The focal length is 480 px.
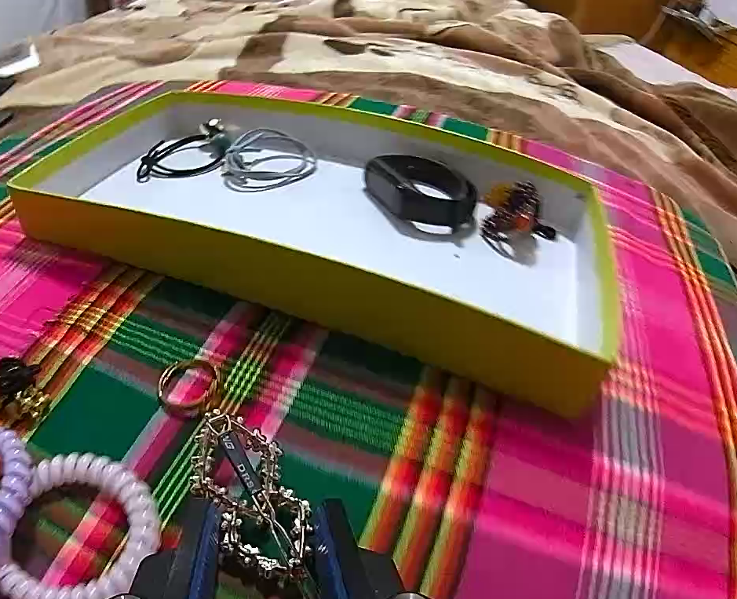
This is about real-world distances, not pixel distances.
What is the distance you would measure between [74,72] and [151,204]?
0.619 m

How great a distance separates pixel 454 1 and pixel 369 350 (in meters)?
1.368

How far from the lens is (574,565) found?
0.124m

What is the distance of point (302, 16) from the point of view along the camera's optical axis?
0.976m

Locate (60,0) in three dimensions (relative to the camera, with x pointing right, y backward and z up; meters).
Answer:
(-1.321, -1.665, 1.561)

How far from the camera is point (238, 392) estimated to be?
155 millimetres

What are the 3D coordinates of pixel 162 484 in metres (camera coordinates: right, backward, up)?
(-0.060, -0.125, -0.054)

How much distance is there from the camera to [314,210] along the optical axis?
24.4cm

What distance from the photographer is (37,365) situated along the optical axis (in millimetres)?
142

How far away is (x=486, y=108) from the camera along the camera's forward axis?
24.43 inches

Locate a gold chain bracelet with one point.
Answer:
(258,503)

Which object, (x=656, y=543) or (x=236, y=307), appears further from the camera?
(x=236, y=307)

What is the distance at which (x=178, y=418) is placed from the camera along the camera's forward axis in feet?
0.472

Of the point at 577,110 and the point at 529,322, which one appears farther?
the point at 577,110

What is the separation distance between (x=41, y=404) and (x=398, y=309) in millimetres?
128

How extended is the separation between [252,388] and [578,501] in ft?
0.386

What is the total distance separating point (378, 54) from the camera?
29.05 inches

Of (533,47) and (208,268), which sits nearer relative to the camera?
(208,268)
